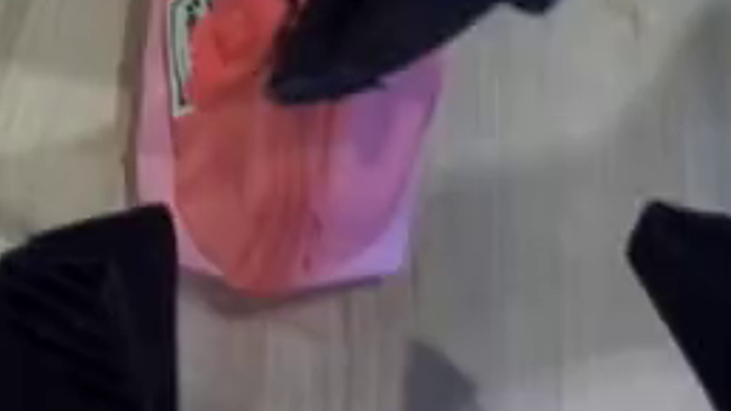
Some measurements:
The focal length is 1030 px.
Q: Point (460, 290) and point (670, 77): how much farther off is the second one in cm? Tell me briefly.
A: Looks like 7.2 centimetres.
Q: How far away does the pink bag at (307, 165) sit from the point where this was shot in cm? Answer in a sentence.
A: Its depth is about 24.4 centimetres.
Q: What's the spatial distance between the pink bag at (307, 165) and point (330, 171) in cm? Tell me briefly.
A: roughly 0.6 centimetres
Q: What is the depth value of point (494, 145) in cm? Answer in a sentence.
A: It's roughly 35.3 centimetres from the lens.
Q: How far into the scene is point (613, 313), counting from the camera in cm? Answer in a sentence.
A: It's about 34.0 centimetres away.
